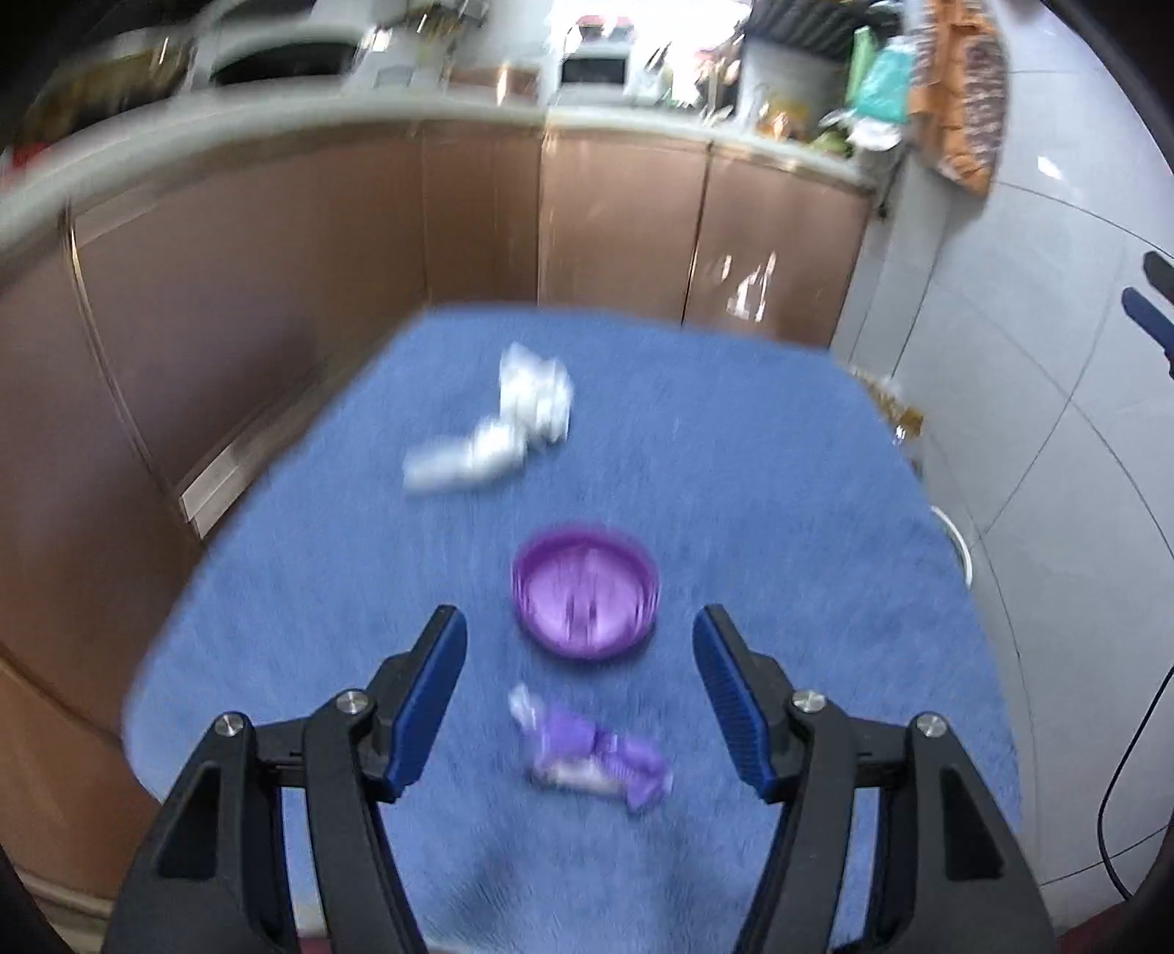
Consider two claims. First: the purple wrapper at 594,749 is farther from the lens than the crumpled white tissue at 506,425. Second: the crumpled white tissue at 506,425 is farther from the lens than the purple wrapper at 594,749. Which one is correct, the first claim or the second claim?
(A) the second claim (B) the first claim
A
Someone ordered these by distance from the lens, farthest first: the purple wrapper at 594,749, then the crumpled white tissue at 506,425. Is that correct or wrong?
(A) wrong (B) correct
A
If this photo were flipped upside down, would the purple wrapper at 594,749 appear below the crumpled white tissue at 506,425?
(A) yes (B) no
B
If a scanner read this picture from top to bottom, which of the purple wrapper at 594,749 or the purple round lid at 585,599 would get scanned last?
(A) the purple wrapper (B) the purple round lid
A
